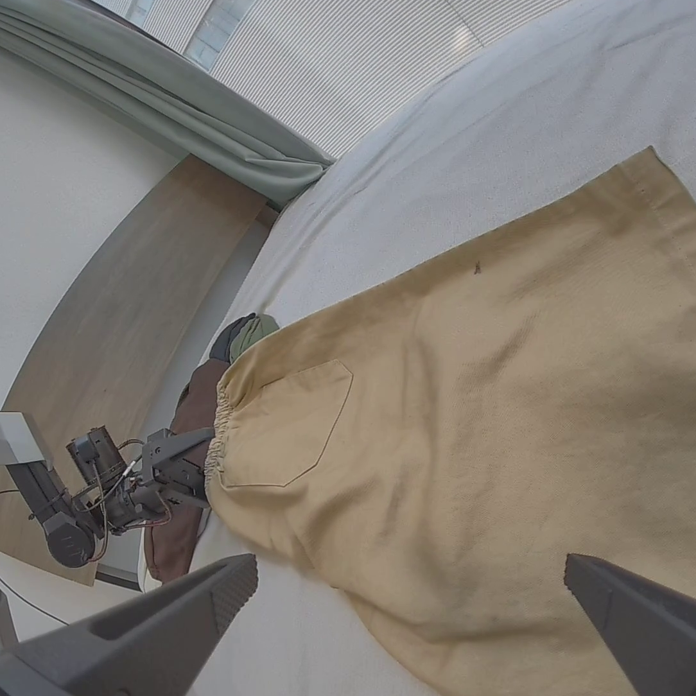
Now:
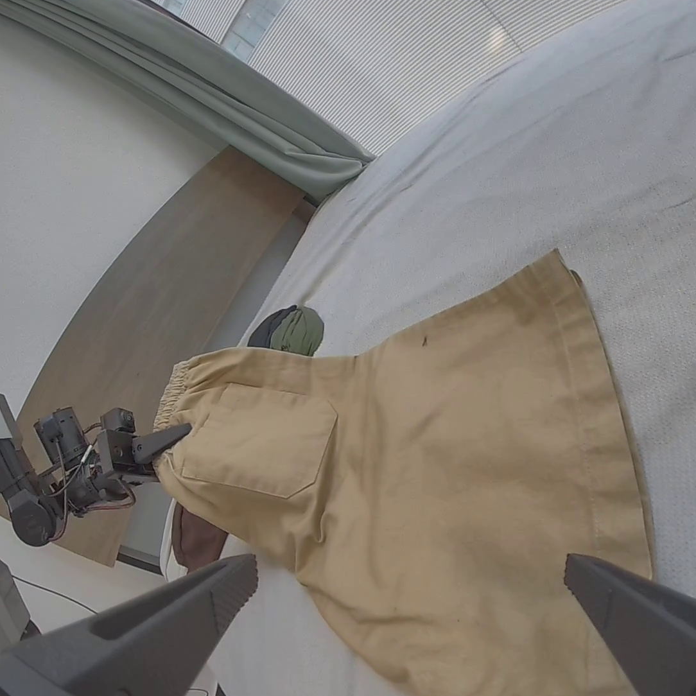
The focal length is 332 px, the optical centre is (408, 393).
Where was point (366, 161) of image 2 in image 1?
[327, 164]
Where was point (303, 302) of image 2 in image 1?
[263, 308]
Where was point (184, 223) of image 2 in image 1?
[147, 235]
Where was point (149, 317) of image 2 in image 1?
[115, 331]
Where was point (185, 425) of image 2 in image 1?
moved
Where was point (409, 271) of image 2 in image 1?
[358, 273]
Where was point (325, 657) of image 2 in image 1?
[283, 660]
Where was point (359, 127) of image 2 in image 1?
[320, 131]
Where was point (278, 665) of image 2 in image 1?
[244, 671]
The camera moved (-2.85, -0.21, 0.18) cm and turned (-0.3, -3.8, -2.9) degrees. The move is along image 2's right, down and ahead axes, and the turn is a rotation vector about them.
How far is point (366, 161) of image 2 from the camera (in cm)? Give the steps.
Same point in image 1: (327, 164)
Lens distortion: too large to triangulate
Depth by eye ~ 111.0 cm
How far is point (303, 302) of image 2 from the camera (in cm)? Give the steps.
Same point in image 1: (263, 308)
Lens distortion: too large to triangulate
Depth by eye ~ 65.6 cm
